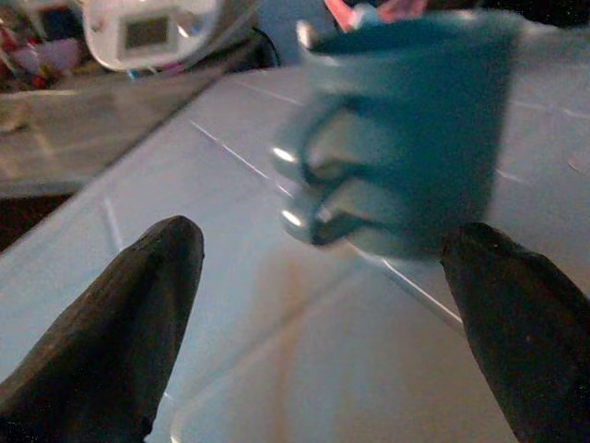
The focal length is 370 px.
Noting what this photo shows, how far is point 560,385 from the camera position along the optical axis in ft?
0.20

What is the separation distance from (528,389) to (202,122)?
16.24 inches

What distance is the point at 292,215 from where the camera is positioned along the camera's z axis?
130mm

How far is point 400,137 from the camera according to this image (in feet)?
0.41

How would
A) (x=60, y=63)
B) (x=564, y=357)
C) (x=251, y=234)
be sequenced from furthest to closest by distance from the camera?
(x=60, y=63)
(x=251, y=234)
(x=564, y=357)

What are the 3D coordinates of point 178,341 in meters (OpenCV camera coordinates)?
(-0.026, 0.028, 0.084)

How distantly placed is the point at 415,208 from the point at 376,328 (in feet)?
0.16

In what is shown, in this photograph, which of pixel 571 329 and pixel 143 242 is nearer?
pixel 571 329

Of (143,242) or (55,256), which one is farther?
(55,256)

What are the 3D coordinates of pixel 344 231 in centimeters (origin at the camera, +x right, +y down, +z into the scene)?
(2.0, 0.6, 14.6)

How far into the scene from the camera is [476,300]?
0.282 feet

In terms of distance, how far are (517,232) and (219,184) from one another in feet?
0.65

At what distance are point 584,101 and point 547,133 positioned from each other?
0.06 m

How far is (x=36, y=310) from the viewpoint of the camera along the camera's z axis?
0.20m

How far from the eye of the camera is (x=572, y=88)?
298 mm

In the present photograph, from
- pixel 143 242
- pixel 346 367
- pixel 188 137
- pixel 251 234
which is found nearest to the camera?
pixel 143 242

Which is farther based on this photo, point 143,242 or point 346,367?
point 346,367

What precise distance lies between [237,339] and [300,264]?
49mm

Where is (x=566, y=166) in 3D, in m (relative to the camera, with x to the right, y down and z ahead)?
(0.154, -0.028, 0.208)

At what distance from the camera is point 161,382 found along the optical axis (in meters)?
0.07

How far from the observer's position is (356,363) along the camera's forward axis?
12.9 cm

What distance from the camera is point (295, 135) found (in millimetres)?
117

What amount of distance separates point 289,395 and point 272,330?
3.1cm
